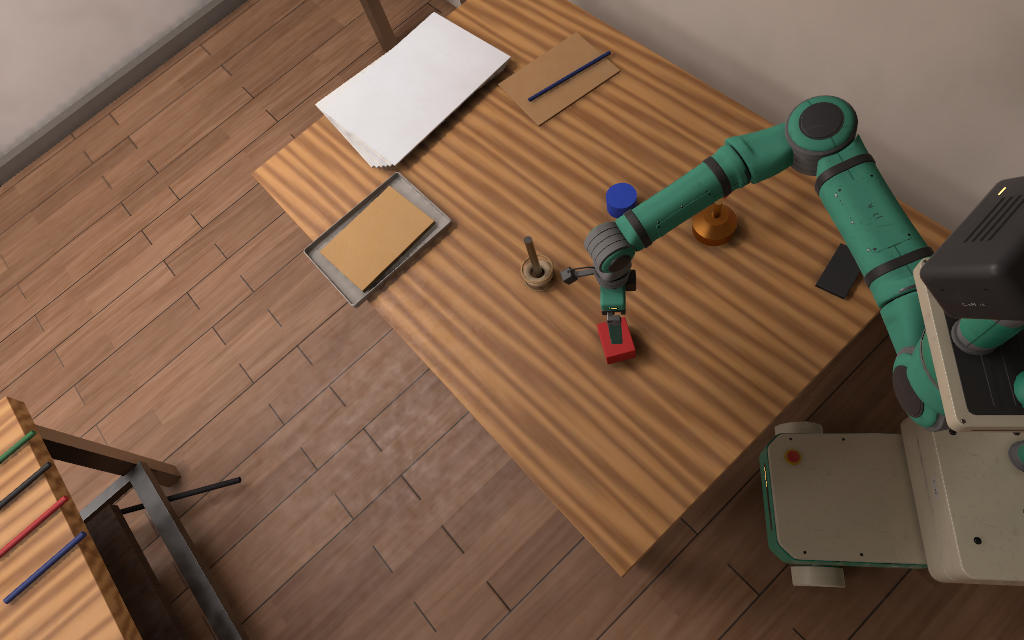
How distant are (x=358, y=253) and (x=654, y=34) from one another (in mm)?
1267

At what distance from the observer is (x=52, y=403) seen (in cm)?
270.4

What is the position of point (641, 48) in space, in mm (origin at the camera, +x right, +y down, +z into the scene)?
(389, -816, 1917)

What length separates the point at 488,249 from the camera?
5.684ft

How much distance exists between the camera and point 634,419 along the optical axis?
4.832 feet

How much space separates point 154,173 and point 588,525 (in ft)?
9.368

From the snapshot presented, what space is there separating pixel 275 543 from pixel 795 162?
2.080 m

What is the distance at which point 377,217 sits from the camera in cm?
182.3

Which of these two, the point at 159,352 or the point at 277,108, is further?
the point at 277,108

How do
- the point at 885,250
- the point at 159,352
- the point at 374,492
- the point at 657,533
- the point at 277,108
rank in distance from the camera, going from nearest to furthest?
the point at 885,250 → the point at 657,533 → the point at 374,492 → the point at 159,352 → the point at 277,108

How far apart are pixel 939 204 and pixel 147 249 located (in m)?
3.102

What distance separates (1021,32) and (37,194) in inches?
155.73

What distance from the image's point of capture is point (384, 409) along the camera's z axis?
7.899ft

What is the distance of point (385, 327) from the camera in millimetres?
2550

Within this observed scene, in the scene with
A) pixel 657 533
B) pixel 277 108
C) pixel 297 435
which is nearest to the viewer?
pixel 657 533

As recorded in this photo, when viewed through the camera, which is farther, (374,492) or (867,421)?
(374,492)

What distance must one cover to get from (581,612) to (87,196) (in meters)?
3.019

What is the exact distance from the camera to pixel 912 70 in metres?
1.528

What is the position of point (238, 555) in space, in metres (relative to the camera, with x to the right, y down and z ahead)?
(-0.980, 0.843, 2.285)

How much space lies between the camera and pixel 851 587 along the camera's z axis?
1.895 metres

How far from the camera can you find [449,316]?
167.2cm

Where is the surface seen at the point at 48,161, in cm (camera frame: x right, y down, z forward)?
(-241.7, -82.7, 332.7)
